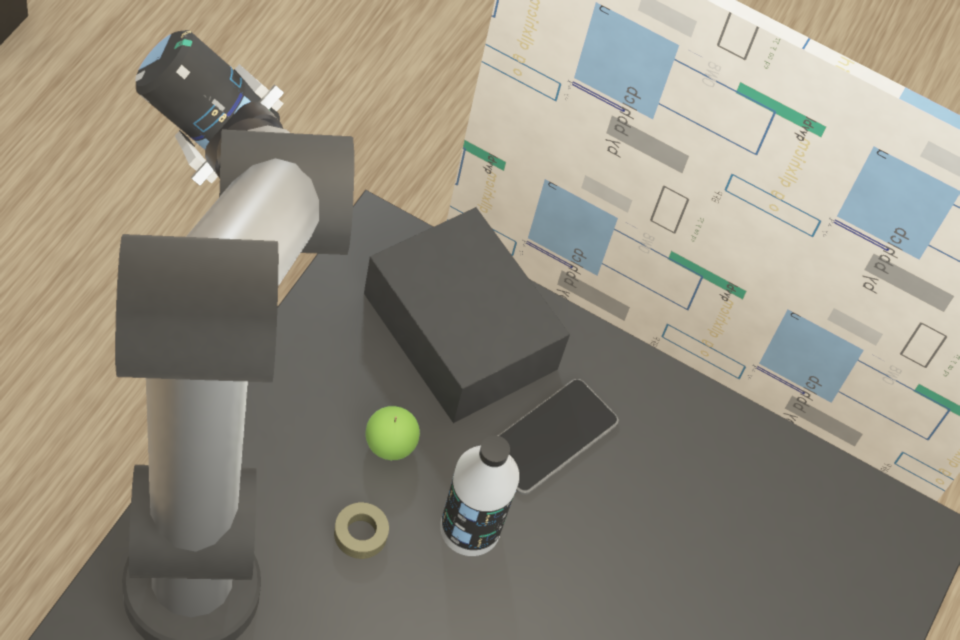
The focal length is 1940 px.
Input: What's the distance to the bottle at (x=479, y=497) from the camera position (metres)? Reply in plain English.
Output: The bottle at (x=479, y=497) has a depth from the camera of 1.99 metres.
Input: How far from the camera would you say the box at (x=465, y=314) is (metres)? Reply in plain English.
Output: The box at (x=465, y=314) lies at roughly 2.17 metres from the camera.
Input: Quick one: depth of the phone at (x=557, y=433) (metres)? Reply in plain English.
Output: From the viewpoint of this photo, the phone at (x=557, y=433) is 2.19 metres away.
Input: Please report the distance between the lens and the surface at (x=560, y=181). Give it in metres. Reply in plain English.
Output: The surface at (x=560, y=181) sits 2.73 metres from the camera.
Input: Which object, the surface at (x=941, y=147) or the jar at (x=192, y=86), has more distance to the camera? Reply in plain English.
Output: Of the surface at (x=941, y=147) and the jar at (x=192, y=86), the one with the larger depth is the surface at (x=941, y=147).
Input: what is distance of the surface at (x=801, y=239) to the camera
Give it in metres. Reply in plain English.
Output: Seen from the camera, the surface at (x=801, y=239) lies at a depth of 2.56 metres.
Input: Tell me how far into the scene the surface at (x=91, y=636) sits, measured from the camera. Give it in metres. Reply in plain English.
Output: Measured from the camera, the surface at (x=91, y=636) is 2.00 metres away.
